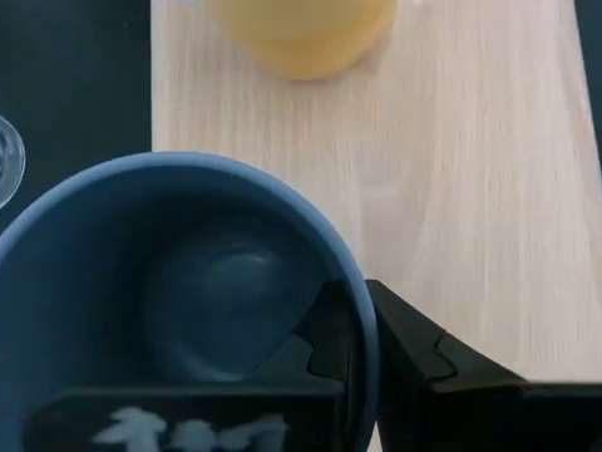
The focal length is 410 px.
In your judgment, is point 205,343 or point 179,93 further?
point 179,93

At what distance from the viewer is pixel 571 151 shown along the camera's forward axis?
16.8cm

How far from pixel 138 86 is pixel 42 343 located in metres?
0.160

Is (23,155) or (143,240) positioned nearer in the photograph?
(143,240)

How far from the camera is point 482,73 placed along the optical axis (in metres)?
0.173

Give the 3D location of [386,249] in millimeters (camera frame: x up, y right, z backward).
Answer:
(-10, 36, -167)

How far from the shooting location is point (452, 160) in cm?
17.0

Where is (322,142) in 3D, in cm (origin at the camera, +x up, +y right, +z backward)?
(3.5, 0.9, -17.3)

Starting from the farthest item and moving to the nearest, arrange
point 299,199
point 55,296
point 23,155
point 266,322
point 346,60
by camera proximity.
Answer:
point 23,155 > point 346,60 > point 266,322 > point 55,296 > point 299,199

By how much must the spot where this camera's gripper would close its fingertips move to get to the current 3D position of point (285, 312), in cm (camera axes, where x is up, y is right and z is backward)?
(-1.1, -2.0, -3.6)

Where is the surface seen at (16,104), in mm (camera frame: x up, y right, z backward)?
(66, -156, -226)

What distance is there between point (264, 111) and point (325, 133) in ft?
0.093

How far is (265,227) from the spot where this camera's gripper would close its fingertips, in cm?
4.4

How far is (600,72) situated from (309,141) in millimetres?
171

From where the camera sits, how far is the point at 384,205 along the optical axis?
16.9 cm

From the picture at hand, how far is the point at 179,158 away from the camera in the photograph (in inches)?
3.47

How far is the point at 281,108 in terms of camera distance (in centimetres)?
17.5

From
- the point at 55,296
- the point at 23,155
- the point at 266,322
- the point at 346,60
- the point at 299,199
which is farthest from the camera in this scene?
the point at 23,155

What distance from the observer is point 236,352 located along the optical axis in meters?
0.146

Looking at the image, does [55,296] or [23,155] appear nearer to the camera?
[55,296]

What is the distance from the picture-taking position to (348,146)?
172 mm

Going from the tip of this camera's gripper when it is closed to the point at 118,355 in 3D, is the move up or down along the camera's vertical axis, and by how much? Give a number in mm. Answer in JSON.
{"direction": "down", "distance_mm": 22}

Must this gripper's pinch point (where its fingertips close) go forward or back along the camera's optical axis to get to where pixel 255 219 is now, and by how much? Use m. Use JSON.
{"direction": "forward", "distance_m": 0.026}

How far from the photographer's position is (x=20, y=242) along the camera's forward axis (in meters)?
0.091

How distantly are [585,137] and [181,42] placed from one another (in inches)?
7.08

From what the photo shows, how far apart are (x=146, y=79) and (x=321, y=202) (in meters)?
0.128

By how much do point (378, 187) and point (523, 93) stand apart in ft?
0.249
